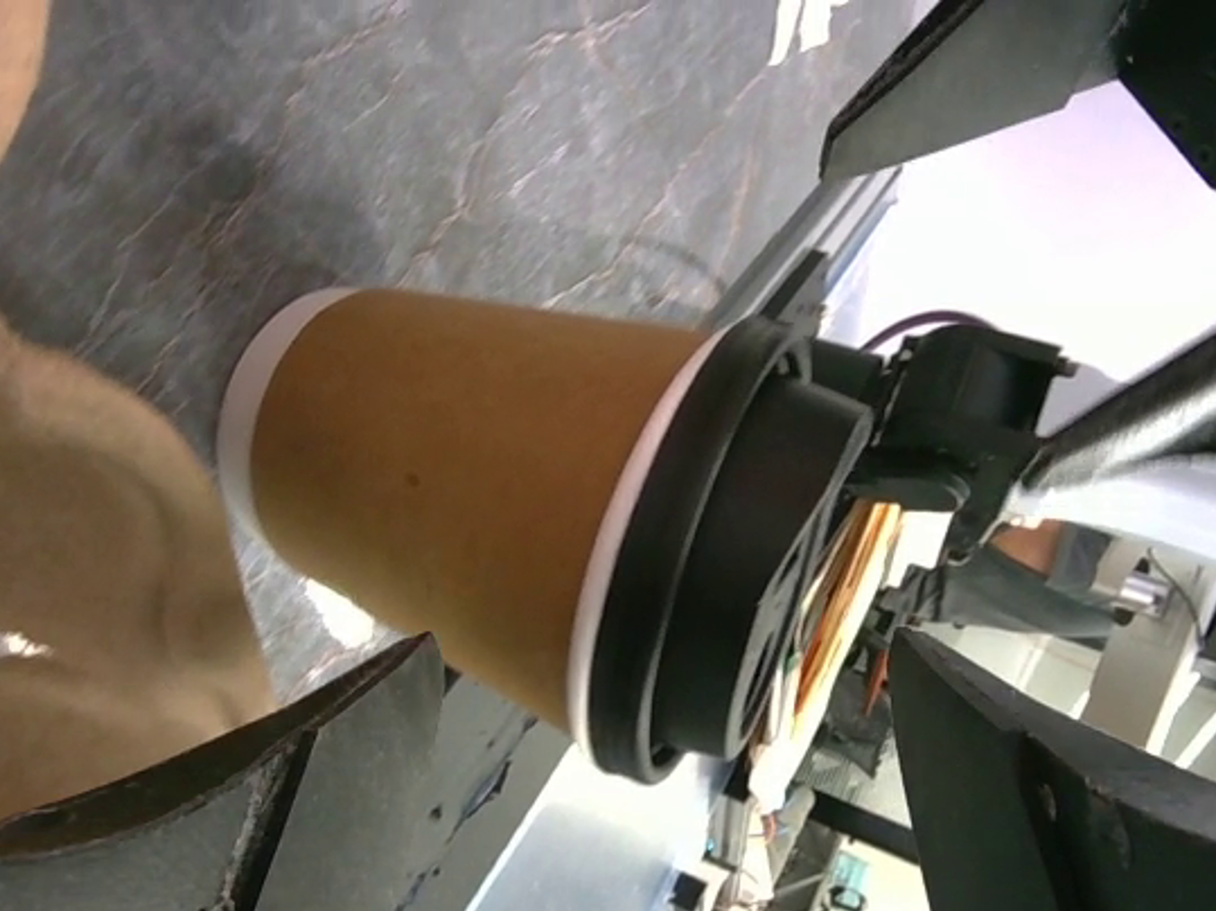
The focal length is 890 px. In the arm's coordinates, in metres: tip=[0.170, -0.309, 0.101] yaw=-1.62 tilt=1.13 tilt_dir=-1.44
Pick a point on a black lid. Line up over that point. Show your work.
Black lid: pixel (716, 562)
Spot straight below the gripper: (298, 523)
Offset right in the picture: about 0.001 m
Offset up in the picture: about 0.024 m (measured in the arm's xy plane; from this camera angle, the point appears below the landing spot)
Picture right, in the arm's axes = (cos(yaw), sin(yaw)) = (cos(-1.62), sin(-1.62)) = (-0.049, -0.999)
Picture up, in the arm's axes = (-sin(yaw), cos(yaw)) = (0.999, -0.049)
Move = offset right * picture right + offset up * picture up = 0.001 * (-0.049, -0.999) + 0.024 * (0.999, -0.049) = (0.024, -0.002) m
New position = tip + move = (0.170, -0.309) + (0.024, -0.002) = (0.194, -0.311) m
Distance to move = sqrt(0.024^2 + (-0.002)^2) = 0.024 m
Lined up before the move (within 0.02 m)? 0.024 >= 0.02, so no
